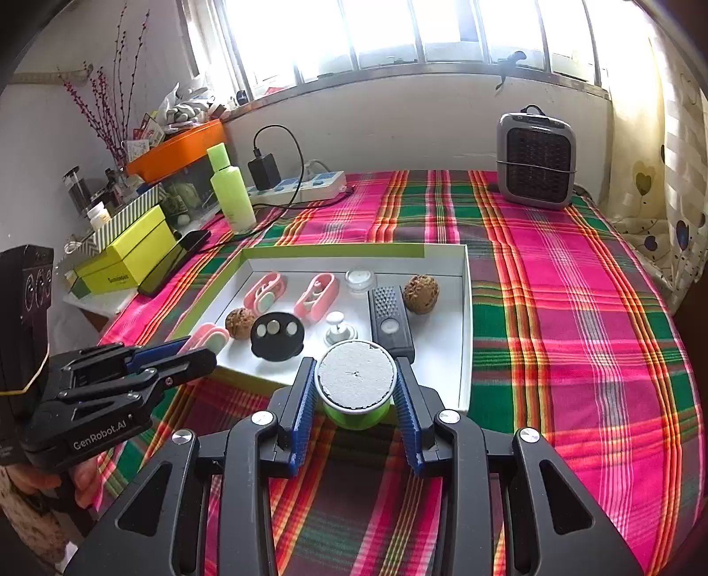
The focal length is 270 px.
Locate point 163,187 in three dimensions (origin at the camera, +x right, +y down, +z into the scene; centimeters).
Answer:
(-41.8, -24.4, 46.2)

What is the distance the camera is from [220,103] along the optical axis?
48.8 centimetres

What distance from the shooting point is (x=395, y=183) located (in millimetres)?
439

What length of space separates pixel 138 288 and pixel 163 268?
6.0cm

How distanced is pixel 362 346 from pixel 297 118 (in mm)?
616

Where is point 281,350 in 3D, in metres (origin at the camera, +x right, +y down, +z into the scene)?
(-0.055, 0.041, 0.205)

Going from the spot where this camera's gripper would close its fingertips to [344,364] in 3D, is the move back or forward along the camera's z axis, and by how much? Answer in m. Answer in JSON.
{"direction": "back", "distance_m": 0.018}

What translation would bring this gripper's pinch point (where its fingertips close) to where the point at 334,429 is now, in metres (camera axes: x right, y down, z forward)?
(-0.012, 0.049, 0.032)

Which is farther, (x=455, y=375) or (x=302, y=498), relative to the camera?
(x=455, y=375)

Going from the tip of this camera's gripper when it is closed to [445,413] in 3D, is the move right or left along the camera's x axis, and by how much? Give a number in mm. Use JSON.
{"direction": "right", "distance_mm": 30}

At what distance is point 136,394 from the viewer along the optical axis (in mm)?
97

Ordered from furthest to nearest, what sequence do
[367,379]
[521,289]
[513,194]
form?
[513,194]
[521,289]
[367,379]

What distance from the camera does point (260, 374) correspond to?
8.06 inches

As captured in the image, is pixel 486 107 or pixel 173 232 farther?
pixel 173 232

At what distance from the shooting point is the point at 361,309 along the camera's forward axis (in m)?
0.234

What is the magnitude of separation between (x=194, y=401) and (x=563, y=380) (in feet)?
0.956

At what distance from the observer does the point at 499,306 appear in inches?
8.07

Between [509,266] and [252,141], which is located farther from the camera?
[252,141]

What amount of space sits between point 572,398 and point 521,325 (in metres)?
0.073

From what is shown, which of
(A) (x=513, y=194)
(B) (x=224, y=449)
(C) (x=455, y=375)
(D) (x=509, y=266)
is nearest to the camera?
(B) (x=224, y=449)

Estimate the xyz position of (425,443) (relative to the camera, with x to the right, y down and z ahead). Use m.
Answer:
(0.022, 0.044, 0.072)

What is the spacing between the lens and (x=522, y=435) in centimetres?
6.5

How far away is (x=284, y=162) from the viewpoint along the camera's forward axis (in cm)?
61.1

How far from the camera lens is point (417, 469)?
0.067 m

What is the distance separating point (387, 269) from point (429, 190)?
0.218m

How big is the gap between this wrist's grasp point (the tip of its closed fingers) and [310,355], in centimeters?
8.7

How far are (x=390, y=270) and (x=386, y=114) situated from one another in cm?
42.8
